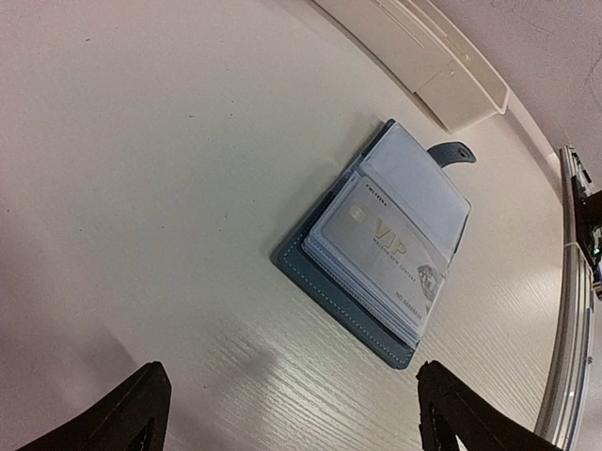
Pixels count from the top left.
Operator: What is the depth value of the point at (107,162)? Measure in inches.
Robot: Depth: 5.8 in.
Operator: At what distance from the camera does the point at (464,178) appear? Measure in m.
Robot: Roughly 0.277 m.
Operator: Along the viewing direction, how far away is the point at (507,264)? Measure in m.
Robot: Roughly 0.263 m from the viewpoint.
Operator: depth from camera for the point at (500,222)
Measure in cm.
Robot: About 28.3 cm from the camera.
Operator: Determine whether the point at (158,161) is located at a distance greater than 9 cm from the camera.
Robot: yes
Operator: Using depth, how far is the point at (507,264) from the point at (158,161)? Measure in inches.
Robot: Just about 12.2 in.
